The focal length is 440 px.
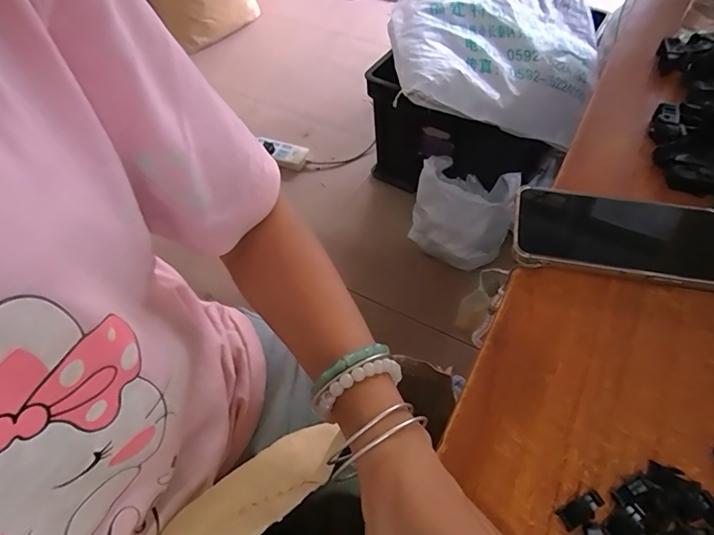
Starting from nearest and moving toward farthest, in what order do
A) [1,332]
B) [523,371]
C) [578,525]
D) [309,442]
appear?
1. [1,332]
2. [578,525]
3. [523,371]
4. [309,442]

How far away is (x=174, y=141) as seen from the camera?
225mm

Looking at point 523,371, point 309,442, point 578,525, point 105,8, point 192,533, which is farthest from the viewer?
point 309,442

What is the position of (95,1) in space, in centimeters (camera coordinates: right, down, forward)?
(-9.9, -10.2, 17.7)

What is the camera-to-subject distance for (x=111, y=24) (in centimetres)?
18.6

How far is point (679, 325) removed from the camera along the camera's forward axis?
0.980ft

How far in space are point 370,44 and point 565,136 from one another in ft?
3.721

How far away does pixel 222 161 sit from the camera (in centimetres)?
25.8

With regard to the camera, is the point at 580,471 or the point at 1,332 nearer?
the point at 1,332

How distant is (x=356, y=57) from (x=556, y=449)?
168.3cm

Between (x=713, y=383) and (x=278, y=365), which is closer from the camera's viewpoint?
(x=713, y=383)

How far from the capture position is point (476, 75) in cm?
73.2

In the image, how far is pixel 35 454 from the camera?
0.582 ft

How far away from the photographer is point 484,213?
0.945 meters

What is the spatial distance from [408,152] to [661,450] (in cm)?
94.4

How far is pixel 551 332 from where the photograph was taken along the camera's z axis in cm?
30.5

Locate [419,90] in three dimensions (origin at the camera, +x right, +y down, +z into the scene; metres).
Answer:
(0.100, -0.277, 0.685)

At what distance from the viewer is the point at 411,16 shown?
2.553 feet

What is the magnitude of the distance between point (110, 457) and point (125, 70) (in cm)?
17.5

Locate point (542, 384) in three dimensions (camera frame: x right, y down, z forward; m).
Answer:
(0.124, 0.078, 0.285)

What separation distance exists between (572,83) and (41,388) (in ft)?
2.917

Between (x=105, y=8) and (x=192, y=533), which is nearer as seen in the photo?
(x=105, y=8)

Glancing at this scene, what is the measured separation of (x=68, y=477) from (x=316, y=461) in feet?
0.495
